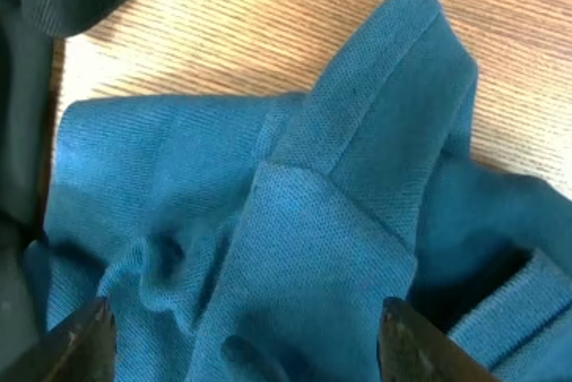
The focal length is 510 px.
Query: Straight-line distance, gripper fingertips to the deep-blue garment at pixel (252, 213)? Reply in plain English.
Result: roughly 53 millimetres
